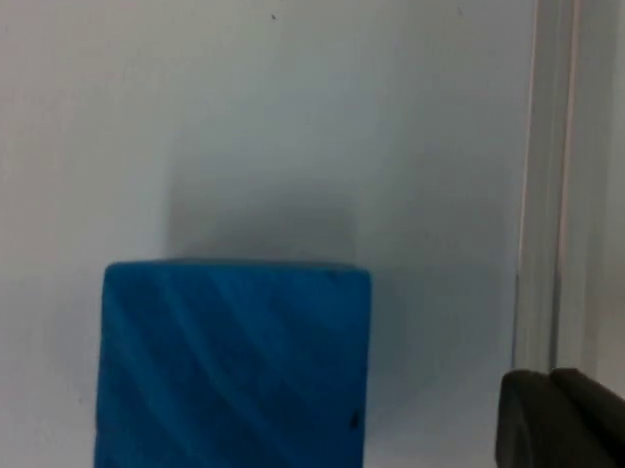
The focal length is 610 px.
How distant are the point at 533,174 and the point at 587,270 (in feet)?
0.10

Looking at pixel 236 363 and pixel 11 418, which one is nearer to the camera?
pixel 236 363

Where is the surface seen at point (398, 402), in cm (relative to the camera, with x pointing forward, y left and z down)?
(15.8, -2.2, 4.4)

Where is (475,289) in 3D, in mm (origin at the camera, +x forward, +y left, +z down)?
(159, -43, 15)

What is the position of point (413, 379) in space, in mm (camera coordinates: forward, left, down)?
(158, -26, 38)

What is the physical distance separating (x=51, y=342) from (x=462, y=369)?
0.11 m

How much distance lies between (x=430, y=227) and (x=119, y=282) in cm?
8.3

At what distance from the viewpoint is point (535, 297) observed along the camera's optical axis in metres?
0.16

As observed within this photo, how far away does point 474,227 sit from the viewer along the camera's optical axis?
15.9cm

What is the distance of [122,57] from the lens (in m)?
0.16

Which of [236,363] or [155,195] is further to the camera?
[155,195]

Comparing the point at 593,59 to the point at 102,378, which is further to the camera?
the point at 593,59

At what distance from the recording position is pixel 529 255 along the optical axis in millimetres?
159

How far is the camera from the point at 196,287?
11.0 cm

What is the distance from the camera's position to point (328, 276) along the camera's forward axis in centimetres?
11.0

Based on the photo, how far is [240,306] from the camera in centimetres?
10.9

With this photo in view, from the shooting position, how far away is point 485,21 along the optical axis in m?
0.16

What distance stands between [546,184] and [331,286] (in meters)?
0.08

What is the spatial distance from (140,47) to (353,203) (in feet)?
0.23

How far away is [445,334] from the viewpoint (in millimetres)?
158

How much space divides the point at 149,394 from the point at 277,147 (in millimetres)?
77
